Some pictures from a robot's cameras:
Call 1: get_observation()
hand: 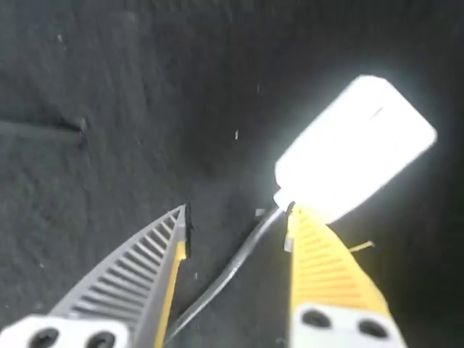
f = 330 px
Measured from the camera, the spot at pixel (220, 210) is 145 mm away.
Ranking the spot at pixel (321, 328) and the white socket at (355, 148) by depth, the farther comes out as the white socket at (355, 148).
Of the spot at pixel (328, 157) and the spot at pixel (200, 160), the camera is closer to the spot at pixel (328, 157).
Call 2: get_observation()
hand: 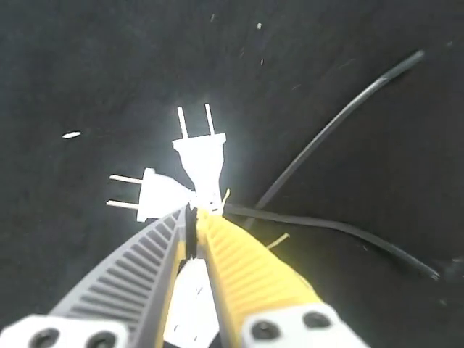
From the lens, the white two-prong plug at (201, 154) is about 149 mm away.
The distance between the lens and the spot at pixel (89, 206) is 148 mm.
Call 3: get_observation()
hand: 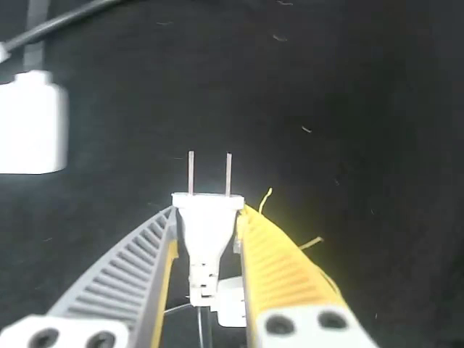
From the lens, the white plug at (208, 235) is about 128 mm away.
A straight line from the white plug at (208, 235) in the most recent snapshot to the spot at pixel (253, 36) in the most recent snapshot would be 144 mm long.
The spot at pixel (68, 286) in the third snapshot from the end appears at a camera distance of 159 mm.
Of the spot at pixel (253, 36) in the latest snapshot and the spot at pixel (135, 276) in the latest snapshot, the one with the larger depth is the spot at pixel (253, 36) in the latest snapshot.
